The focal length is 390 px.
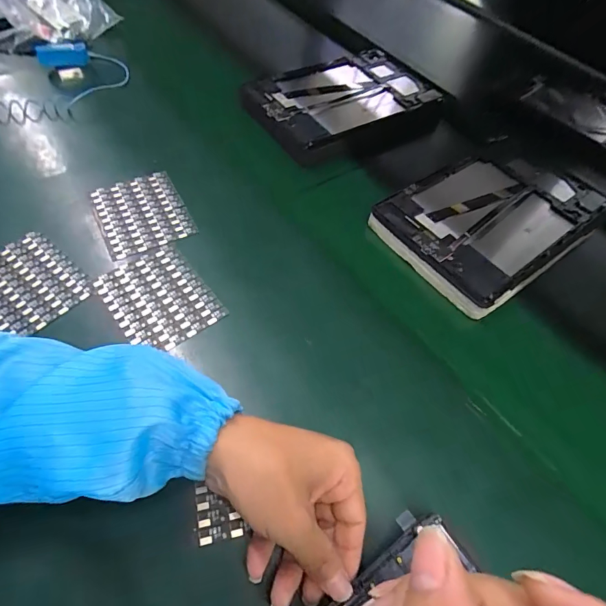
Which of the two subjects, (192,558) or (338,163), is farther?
(338,163)

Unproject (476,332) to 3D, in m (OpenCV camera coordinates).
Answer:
(0.168, 0.029, 0.380)

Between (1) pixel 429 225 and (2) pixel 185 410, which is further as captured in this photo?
(1) pixel 429 225

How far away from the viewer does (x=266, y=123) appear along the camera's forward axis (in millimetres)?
469

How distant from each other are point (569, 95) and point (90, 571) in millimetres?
823

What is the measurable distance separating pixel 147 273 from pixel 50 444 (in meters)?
0.184

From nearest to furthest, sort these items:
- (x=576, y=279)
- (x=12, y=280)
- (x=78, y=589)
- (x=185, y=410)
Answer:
(x=185, y=410) → (x=78, y=589) → (x=12, y=280) → (x=576, y=279)

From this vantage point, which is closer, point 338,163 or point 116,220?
point 116,220

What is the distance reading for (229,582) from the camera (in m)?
0.241

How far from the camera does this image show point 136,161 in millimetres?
455

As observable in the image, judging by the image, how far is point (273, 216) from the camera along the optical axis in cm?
42.9

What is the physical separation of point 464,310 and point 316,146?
0.249 metres

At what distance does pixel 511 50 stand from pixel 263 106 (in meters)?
0.622

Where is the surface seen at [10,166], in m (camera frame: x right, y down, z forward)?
(-0.327, -0.153, 0.438)

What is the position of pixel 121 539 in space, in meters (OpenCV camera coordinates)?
(-0.116, 0.151, 0.250)

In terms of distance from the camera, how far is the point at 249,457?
0.208 meters

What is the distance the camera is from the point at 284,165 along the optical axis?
0.459 metres

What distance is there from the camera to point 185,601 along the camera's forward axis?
0.235 meters

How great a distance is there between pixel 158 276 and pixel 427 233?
26.0cm

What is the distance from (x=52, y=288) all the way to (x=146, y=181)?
0.475 ft

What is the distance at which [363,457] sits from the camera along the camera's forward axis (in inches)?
12.48

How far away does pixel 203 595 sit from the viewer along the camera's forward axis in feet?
0.777

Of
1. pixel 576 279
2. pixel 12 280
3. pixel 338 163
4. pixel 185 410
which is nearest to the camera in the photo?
pixel 185 410
